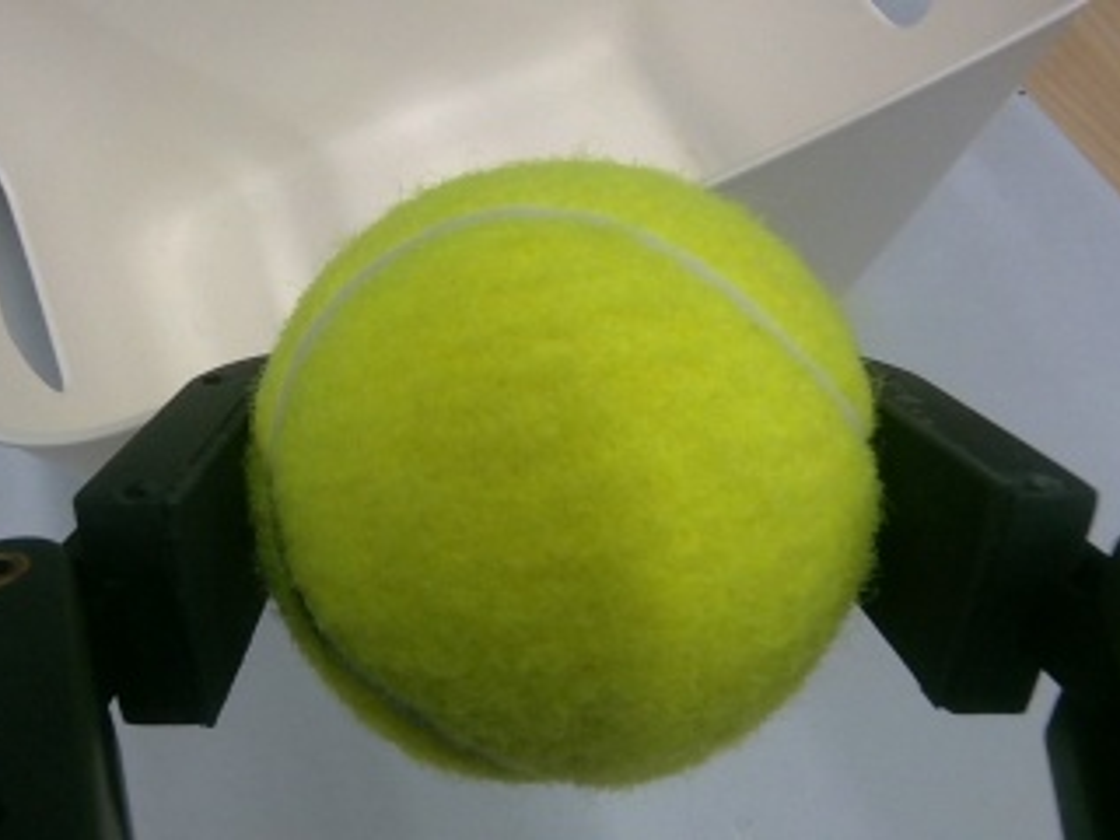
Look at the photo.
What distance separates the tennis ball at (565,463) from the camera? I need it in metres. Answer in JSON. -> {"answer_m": 0.068}
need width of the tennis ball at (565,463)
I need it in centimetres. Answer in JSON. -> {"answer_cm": 6.7}
